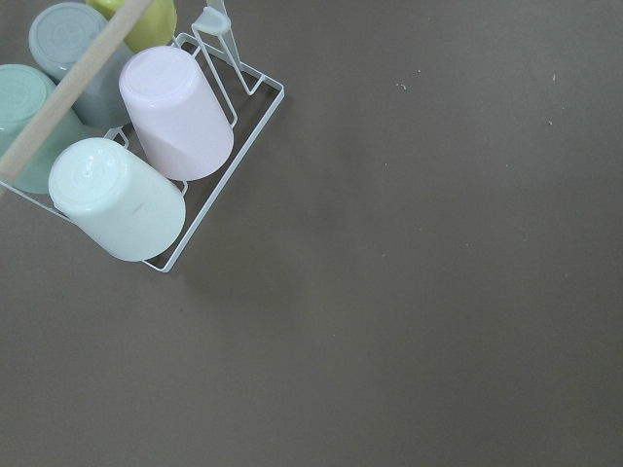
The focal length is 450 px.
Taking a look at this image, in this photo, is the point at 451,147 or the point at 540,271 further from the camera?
the point at 451,147

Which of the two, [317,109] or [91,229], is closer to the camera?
[91,229]

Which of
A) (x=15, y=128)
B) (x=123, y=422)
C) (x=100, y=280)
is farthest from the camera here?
(x=100, y=280)

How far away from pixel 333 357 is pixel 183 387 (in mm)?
142

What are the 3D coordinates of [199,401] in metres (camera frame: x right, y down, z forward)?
(-0.104, 0.152, 0.417)

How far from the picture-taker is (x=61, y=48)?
1.054 feet

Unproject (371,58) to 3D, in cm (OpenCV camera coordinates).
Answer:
(6.5, -19.4, 49.5)

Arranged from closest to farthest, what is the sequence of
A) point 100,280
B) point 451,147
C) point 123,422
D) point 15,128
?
1. point 15,128
2. point 123,422
3. point 100,280
4. point 451,147

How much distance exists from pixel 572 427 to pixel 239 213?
14.63 inches

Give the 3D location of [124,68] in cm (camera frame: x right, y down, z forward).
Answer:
(-13.3, -11.8, 31.9)

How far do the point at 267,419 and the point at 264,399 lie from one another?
1.8 centimetres

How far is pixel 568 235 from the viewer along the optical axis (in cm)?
45.2

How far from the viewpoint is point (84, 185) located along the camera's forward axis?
0.966 feet

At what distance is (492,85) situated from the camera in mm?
489

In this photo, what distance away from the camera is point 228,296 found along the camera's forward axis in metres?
0.44

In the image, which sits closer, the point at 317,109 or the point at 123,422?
the point at 123,422

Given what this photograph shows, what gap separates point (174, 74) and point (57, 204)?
0.386ft

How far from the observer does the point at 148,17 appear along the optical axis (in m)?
0.37

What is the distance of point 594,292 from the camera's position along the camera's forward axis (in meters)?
0.44

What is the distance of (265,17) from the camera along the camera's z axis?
0.51 meters

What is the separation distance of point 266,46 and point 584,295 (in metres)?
0.42

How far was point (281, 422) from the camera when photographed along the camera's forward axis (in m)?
0.41

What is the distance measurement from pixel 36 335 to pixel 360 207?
0.34 meters
